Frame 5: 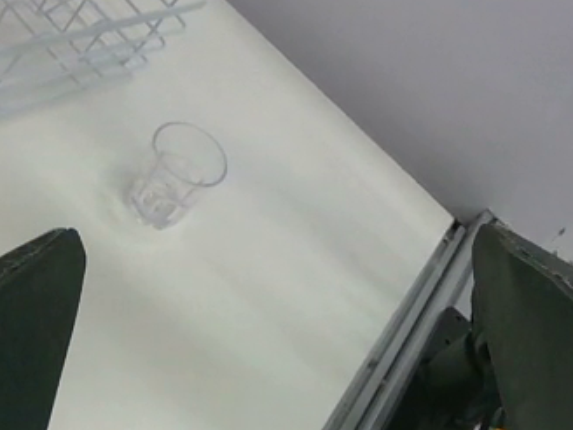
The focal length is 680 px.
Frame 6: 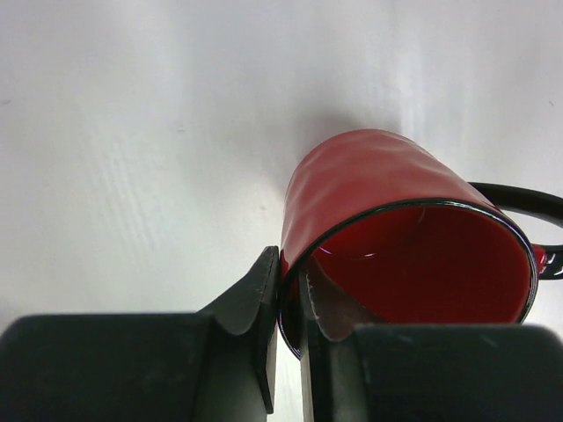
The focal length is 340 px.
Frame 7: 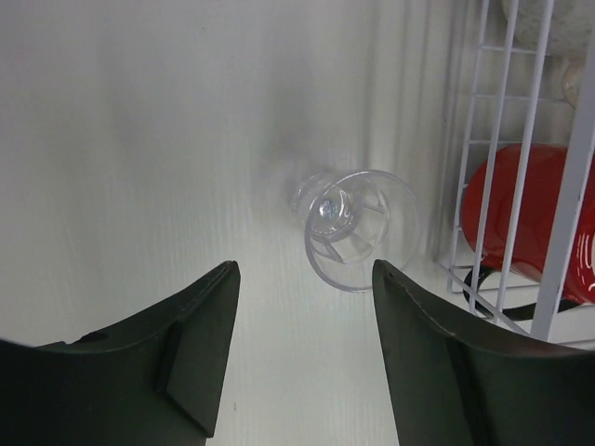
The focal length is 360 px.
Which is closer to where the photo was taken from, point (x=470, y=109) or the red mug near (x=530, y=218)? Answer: red mug near (x=530, y=218)
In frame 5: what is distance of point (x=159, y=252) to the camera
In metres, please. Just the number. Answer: 0.544
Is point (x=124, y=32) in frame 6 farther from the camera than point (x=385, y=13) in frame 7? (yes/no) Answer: No
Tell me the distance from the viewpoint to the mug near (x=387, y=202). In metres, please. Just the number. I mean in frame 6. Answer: 0.102
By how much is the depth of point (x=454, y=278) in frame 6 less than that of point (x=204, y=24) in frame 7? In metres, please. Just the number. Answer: 0.050
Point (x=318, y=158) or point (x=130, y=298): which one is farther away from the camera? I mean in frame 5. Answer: point (x=318, y=158)
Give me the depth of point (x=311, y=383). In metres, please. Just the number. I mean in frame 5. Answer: 0.553
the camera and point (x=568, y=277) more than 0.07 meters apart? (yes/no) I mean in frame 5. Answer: Yes
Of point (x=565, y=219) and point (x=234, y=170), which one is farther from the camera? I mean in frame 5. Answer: point (x=565, y=219)
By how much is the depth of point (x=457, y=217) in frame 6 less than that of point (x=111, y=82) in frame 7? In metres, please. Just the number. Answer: 0.040
